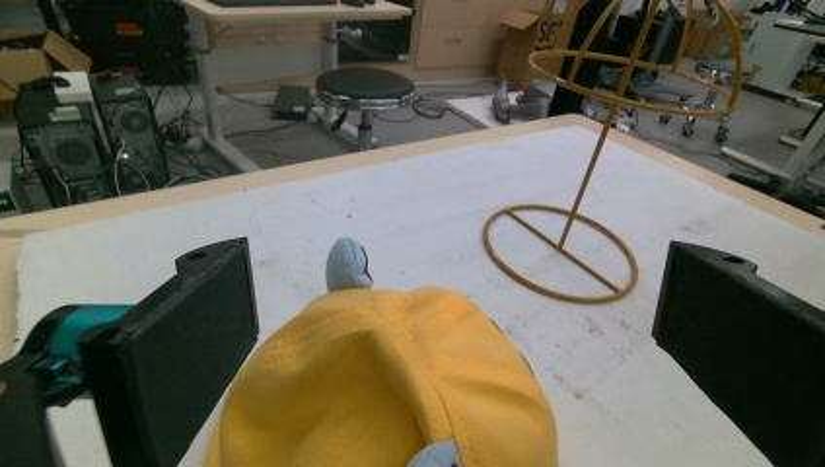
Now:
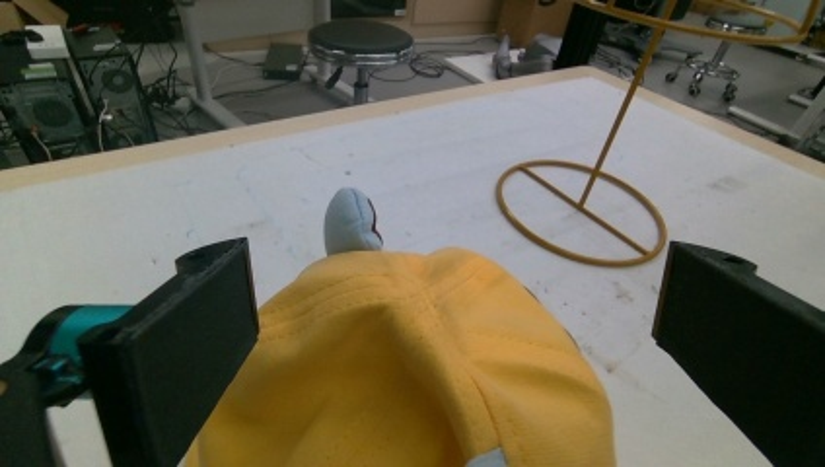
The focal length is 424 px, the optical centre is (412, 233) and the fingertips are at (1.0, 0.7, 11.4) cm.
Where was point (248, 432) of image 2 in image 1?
[262, 435]
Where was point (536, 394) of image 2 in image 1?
[486, 402]
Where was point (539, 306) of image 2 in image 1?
[502, 336]
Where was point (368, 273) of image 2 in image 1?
[359, 306]
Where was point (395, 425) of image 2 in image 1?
[378, 425]
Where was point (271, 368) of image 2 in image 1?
[282, 382]
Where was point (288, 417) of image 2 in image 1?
[294, 421]
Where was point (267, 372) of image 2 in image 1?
[279, 385]
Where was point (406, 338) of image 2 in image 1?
[385, 356]
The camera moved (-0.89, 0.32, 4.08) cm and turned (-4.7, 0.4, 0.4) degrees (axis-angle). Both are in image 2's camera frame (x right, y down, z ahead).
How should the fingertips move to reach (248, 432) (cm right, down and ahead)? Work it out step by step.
Match in image 1: (262, 435)
Lens distortion: small
Without the rotation = (262, 435) rotated by (4.7, -0.4, -0.4) degrees = (265, 395)
Shift in y = 395 − 432 = -37 px
Pixels from centre = 395 − 233 = 162 px
Depth = (focal length × move down − pixels from centre × move ahead) / shift = (424 × 0.32 − 162 × 4.08) / (-37) = (135.68 − 660.96) / (-37) = -525.28 / (-37) = 14.2 cm
Right of the camera ≈ -5.6 cm
Down from the camera ≈ 6.8 cm
Offset = (right, down, depth) − fingertips = (-5.6, 6.8, 14.2) − (1.0, 0.7, 11.4) = (-6.6, 6.1, 2.8) cm
Between the fingers? no
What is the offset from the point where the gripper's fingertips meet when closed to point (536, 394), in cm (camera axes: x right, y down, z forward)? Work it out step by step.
Match in image 1: (486, 402)
Lens distortion: small
Without the rotation = (486, 402) rotated by (4.7, -0.4, -0.4) degrees = (482, 362)
Shift in x = 482 − 536 = -54 px
Pixels from centre = 482 − 412 = 70 px
Depth = (focal length × move right − pixels from centre × move ahead) / shift = (424 × (-0.89) − 70 × 4.08) / (-54) = (-377.36 − 285.6) / (-54) = -662.96 / (-54) = 12.3 cm
Right of the camera = (x − centre x) × depth / focal length = (536 − 412) × 12.3 / 424 = 3.6 cm
Down from the camera = (y − centre y) × depth / focal length = (394 − 233) × 12.3 / 424 = 4.7 cm
Offset = (right, down, depth) − fingertips = (3.6, 4.7, 12.3) − (1.0, 0.7, 11.4) = (2.6, 4.0, 0.9) cm
Between the fingers? no
